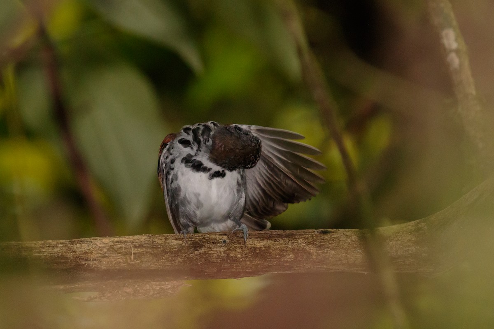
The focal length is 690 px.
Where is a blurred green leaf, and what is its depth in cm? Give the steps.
Pixel: (119, 135)
Edges: (106, 67), (137, 223)
Size in the image = √((137 - 106)² + (223 - 67)²) = 159 px
True size ≈ 8.0 cm
Depth = focal length × true size / size in the image = 690 × 8.0 / 159 = 34.7 cm
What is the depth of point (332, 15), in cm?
45.7
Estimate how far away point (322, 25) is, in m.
0.460
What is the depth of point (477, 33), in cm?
37.0
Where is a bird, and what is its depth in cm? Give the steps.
Pixel: (233, 177)
Edges: (160, 184), (325, 166)
Size in the image = √((325 - 160)² + (184 - 166)²) = 166 px
True size ≈ 9.2 cm
Depth = focal length × true size / size in the image = 690 × 9.2 / 166 = 38.2 cm
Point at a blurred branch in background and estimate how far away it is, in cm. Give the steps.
Pixel: (68, 133)
Edges: (40, 19), (103, 235)
Size in the image = √((103 - 40)² + (235 - 19)²) = 225 px
True size ≈ 11.6 cm
Depth = focal length × true size / size in the image = 690 × 11.6 / 225 = 35.6 cm
